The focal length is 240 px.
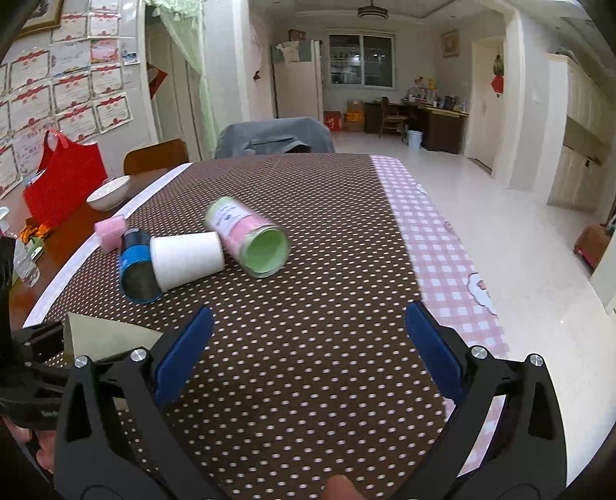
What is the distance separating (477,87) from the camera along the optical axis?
93.08 inches

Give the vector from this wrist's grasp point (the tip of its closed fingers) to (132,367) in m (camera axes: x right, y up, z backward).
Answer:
(-0.060, -0.007, 0.075)

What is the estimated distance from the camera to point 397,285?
10.49 inches

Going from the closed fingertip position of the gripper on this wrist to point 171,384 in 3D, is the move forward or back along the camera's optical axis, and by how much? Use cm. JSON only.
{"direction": "back", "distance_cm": 6.6}

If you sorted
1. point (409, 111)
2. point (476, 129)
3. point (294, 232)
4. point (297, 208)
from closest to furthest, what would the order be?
point (294, 232), point (297, 208), point (476, 129), point (409, 111)

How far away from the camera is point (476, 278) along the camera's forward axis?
0.26 metres

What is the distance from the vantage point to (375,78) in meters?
3.85

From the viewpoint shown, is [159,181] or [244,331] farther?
[159,181]

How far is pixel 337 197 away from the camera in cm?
46.0

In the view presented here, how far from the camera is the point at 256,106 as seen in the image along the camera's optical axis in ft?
7.83

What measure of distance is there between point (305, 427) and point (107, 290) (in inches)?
13.58

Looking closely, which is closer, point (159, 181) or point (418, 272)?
point (418, 272)

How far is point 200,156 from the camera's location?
2.25m

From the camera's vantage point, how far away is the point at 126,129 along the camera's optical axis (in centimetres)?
102.2

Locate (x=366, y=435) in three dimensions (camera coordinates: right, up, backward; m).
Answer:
(0.046, -0.159, -0.137)

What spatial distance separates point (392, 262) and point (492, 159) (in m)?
3.70

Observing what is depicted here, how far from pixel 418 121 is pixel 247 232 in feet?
13.88

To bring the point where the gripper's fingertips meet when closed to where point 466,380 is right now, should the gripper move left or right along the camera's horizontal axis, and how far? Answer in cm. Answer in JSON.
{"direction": "right", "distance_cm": 5.1}

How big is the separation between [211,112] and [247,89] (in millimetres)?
424

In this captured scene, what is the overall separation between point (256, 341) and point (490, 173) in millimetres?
3678

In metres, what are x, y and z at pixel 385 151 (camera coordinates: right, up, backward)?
(1.085, 1.246, -3.127)

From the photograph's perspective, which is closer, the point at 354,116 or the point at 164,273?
the point at 164,273

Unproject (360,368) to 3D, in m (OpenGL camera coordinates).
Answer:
(0.047, -0.119, -0.190)

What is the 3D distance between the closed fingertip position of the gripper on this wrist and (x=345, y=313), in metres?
0.13

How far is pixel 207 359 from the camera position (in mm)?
201

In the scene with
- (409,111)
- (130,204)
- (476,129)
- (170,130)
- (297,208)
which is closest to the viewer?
(297,208)

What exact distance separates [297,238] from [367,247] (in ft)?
0.34
